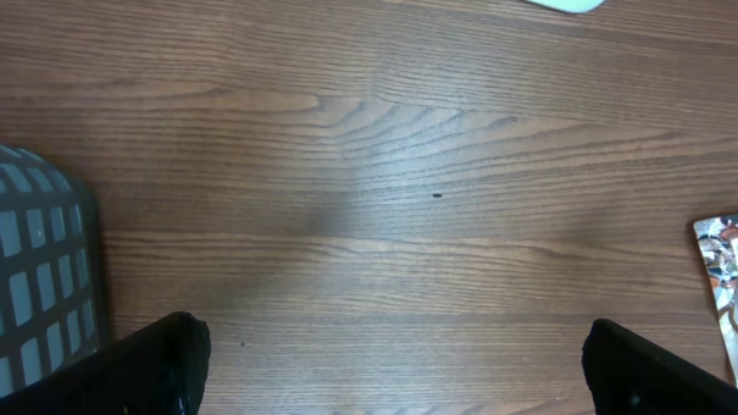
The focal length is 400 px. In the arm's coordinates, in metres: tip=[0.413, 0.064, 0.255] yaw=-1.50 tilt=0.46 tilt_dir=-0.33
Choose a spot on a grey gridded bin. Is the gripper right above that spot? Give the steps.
Grey gridded bin: at (53, 305)
Where the gripper would land: (336, 222)
Error right in the picture ≈ -0.171 m
Error up in the picture ≈ -0.038 m
Picture right, in the arm's axes = (cos(yaw), sin(yaw)) = (cos(-1.50), sin(-1.50)) = (0.071, -0.997)
Picture up, in the arm's axes = (-sin(yaw), cos(yaw)) = (0.997, 0.071)
Move = error right * picture right + error up * picture up = -0.171 * (0.071, -0.997) + (-0.038) * (0.997, 0.071) = (-0.050, 0.168) m
Goal = tip + move = (0.413, 0.064) + (-0.050, 0.168) = (0.363, 0.232) m
Distance to move = sqrt((-0.050)^2 + 0.168^2) = 0.175 m
Lined up (within 0.02 m)? 0.175 >= 0.02, so no
